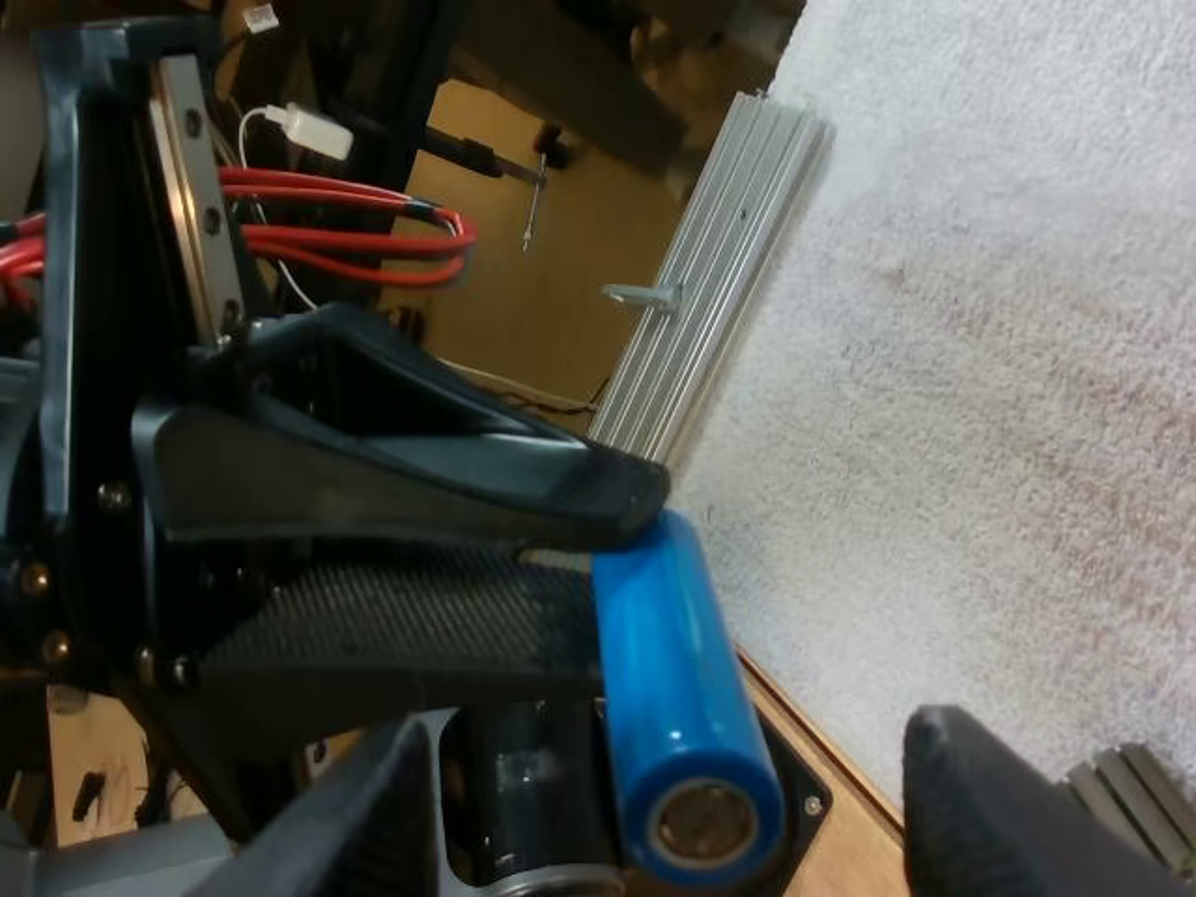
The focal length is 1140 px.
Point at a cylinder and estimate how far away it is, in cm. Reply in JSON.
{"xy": [696, 776], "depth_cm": 12.9}
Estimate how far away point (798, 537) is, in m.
0.56
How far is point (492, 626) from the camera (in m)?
0.20
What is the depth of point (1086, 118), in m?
0.48
